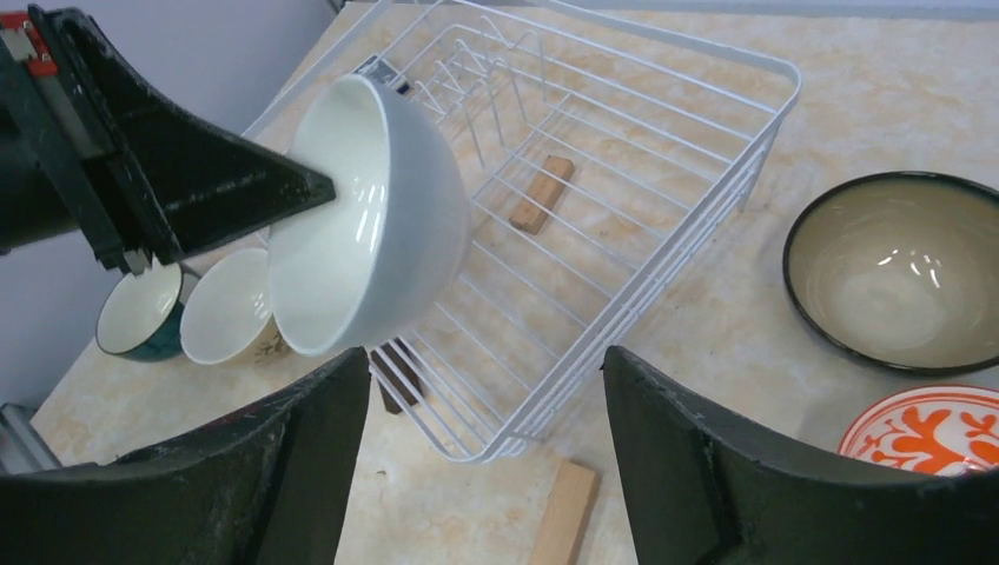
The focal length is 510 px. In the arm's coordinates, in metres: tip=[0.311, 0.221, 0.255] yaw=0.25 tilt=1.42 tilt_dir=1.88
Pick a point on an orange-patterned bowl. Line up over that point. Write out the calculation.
Orange-patterned bowl: pixel (927, 430)
Spot straight below the gripper: (616, 487)
Gap right in the picture ≈ 0.173 m
Gap up in the picture ≈ 0.012 m
Picture right, in the arm's axes = (cos(yaw), sin(yaw)) = (cos(0.25), sin(0.25)) = (0.969, 0.247)
Picture up, in the arm's axes = (-sin(yaw), cos(yaw)) = (-0.247, 0.969)
Move = gap right × picture right + gap up × picture up = 0.173 × (0.969, 0.247) + 0.012 × (-0.247, 0.969) = (0.165, 0.054) m
New position = tip + move = (0.311, 0.221) + (0.165, 0.054) = (0.476, 0.275) m
Distance to move = √(0.165² + 0.054²) = 0.174 m
Lined up before moving (within 0.02 m)? 0.174 ≥ 0.02, so no
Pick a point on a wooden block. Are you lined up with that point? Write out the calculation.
Wooden block: pixel (529, 217)
Spot straight below the gripper: (616, 487)
Gap right in the picture ≈ -0.046 m
Gap up in the picture ≈ 0.222 m
Picture right, in the arm's axes = (cos(yaw), sin(yaw)) = (cos(0.25), sin(0.25)) = (0.969, 0.247)
Picture up, in the arm's axes = (-sin(yaw), cos(yaw)) = (-0.247, 0.969)
Move = gap right × picture right + gap up × picture up = -0.046 × (0.969, 0.247) + 0.222 × (-0.247, 0.969) = (-0.099, 0.204) m
New position = tip + move = (0.311, 0.221) + (-0.099, 0.204) = (0.212, 0.425) m
Distance to move = √((-0.099)² + 0.204²) = 0.227 m
Lined up (within 0.02 m)? 0.227 ≥ 0.02, so no
